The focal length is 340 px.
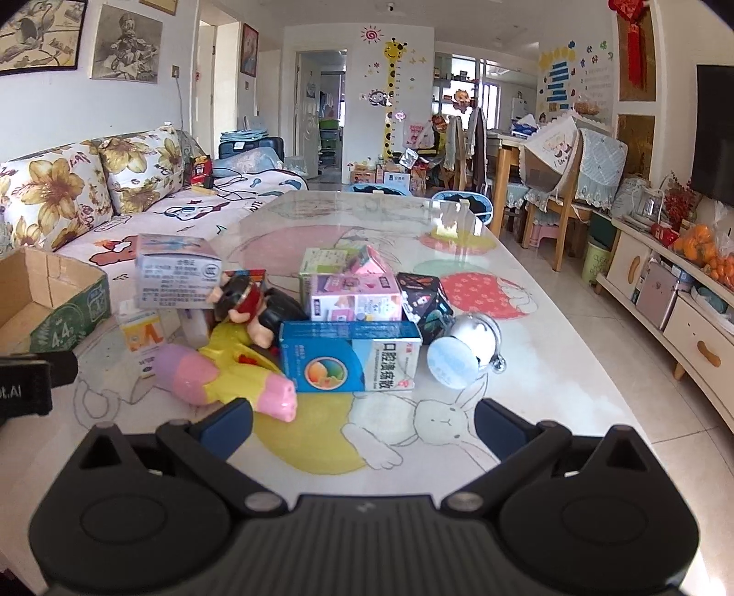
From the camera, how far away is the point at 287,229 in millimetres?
639

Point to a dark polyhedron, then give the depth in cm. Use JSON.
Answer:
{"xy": [425, 298], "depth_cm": 30.0}

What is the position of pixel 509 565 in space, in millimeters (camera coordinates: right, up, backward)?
(22, -37, -39)

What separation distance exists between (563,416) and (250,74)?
3.66 meters

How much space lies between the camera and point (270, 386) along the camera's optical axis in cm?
23.1

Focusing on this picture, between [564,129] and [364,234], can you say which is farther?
[564,129]

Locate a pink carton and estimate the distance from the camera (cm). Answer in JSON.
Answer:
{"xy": [353, 298], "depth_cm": 25.9}

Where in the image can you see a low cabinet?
[679, 312]

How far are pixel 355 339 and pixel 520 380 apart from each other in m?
0.15

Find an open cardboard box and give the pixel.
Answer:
(41, 294)

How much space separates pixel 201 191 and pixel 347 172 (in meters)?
3.03

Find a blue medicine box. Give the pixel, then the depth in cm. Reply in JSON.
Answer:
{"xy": [353, 362], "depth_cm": 25.1}

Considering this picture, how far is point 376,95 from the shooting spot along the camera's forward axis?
3.59m

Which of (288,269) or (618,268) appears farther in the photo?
(618,268)

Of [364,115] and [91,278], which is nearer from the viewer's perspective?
[91,278]

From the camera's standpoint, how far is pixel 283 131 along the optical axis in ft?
12.43

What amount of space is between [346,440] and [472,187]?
253.4 centimetres

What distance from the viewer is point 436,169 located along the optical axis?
13.291 ft

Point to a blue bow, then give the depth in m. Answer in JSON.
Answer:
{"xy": [177, 271], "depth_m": 0.230}

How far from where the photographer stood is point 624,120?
140.0cm

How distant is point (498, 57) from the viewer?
3494 mm

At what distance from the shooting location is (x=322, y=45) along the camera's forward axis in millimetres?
3230

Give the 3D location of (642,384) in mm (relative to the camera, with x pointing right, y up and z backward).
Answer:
(997, -226, -923)
